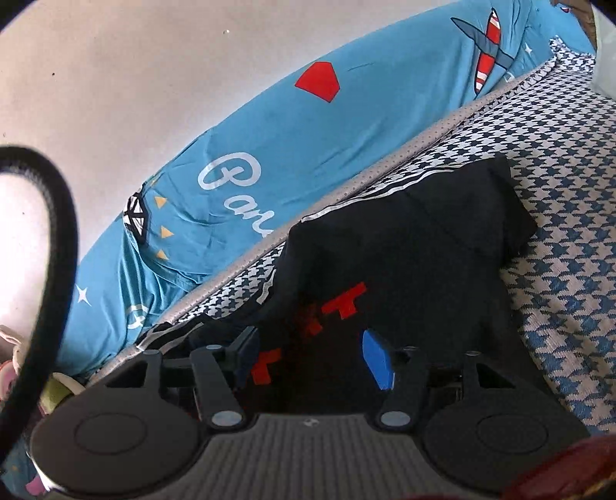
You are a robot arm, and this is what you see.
[request] Can you tell me which is farther away, the spot at (281, 190) or the spot at (476, 145)?
[reply] The spot at (281, 190).
[request] Range to the spot at (351, 49)? A rough figure will do.
[reply] ~314 mm.
[request] Is the spot at (461, 148) at a shallower depth than the spot at (102, 339)? Answer yes or no.
[reply] Yes.
[request] Find the depth of the spot at (89, 177). A rough figure will do.
[reply] ~369 mm.
